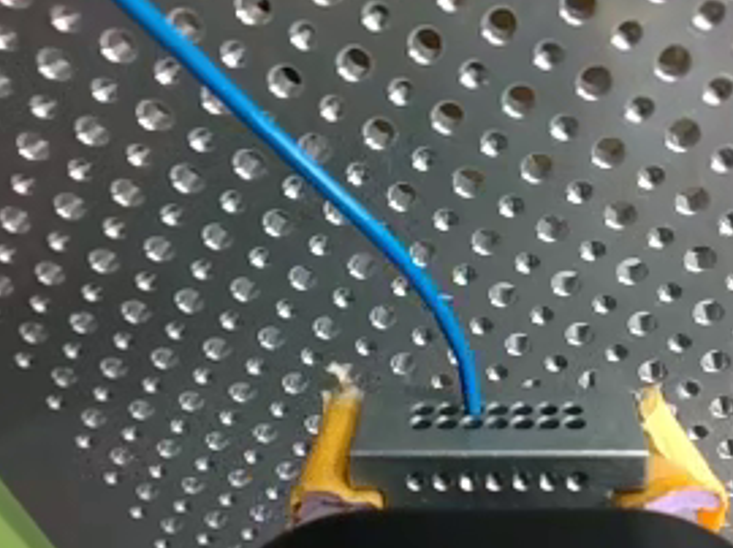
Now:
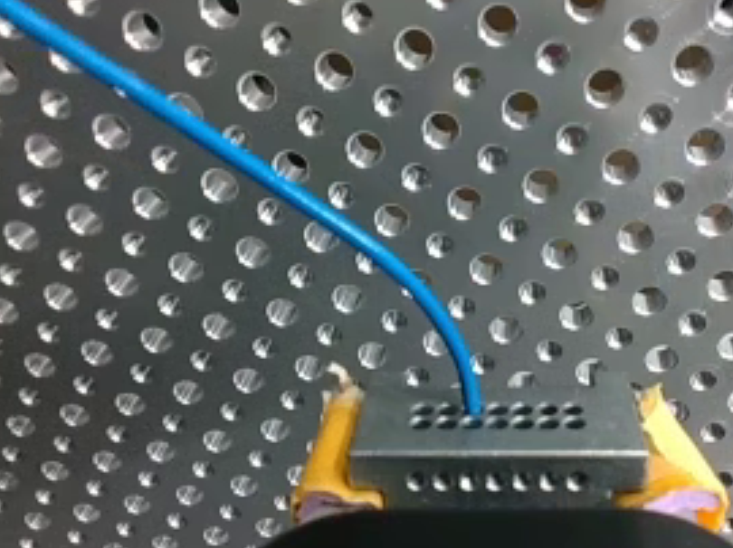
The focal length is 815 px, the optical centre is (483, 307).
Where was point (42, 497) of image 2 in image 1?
[82, 442]
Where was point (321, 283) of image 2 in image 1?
[338, 252]
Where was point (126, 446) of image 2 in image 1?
[159, 396]
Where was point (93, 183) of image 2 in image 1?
[136, 159]
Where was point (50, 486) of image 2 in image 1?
[89, 432]
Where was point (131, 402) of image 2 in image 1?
[166, 357]
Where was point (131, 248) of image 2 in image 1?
[170, 218]
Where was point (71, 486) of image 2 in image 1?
[108, 432]
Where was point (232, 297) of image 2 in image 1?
[258, 263]
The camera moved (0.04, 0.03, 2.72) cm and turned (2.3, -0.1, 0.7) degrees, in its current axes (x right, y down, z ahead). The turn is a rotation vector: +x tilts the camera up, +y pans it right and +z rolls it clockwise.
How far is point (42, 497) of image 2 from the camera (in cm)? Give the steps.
Match in image 1: (82, 442)
Lens distortion: small
Without the rotation = (82, 442) rotated by (-2.3, 0.1, -0.7) degrees = (83, 481)
Shift in x = 83 - 42 = 41 px
Pixels from centre = 83 - 483 = -400 px
Depth = (focal length * move right - pixels from centre * move ahead) / shift = (815 * 0.04 - (-400) * 2.72) / 41 = (32.6 - (-1088)) / 41 = 1120.6 / 41 = 27.3 cm
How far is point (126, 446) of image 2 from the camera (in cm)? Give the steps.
Match in image 1: (159, 396)
Lens distortion: small
Without the rotation = (159, 396) rotated by (-2.3, 0.1, -0.7) degrees = (160, 433)
Shift in x = 160 - 126 = 34 px
Pixels from centre = 160 - 483 = -323 px
Depth = (focal length * move right - pixels from centre * move ahead) / shift = (815 * 0.04 - (-323) * 2.72) / 34 = (32.6 - (-878.56)) / 34 = 911.16 / 34 = 26.8 cm
